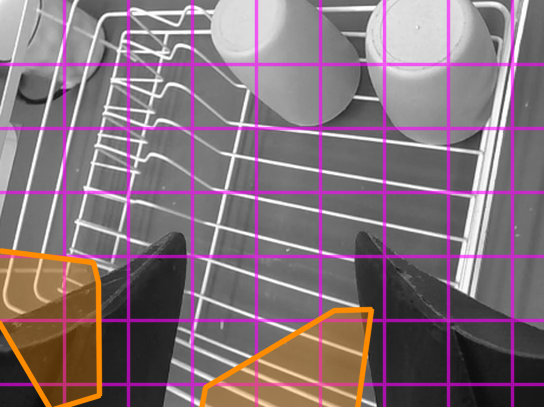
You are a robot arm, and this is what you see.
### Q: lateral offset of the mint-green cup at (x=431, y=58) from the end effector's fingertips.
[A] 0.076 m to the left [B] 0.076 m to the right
[B]

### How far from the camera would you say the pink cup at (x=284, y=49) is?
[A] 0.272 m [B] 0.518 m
[A]

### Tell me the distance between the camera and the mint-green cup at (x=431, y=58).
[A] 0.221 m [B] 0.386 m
[A]

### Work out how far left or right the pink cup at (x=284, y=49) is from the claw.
0.006 m to the right

